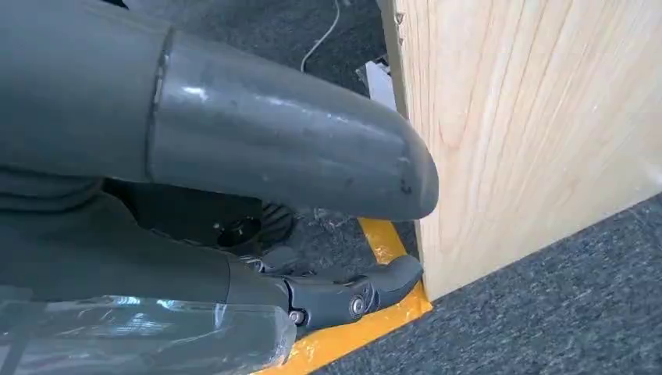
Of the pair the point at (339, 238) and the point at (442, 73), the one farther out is the point at (339, 238).
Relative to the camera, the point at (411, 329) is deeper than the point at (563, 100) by 15 in.
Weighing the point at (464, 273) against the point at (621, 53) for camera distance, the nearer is the point at (621, 53).
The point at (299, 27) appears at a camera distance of 43 in.
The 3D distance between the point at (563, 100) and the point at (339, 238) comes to 21 in.
